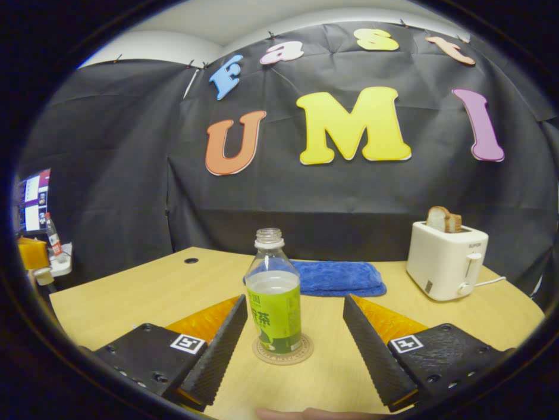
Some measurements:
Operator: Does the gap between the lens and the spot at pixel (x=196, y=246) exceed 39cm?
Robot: yes
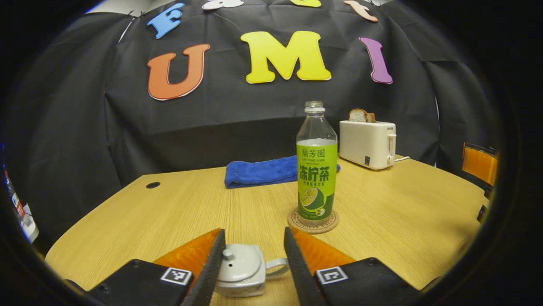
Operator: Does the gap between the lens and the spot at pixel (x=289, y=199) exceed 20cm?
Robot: yes
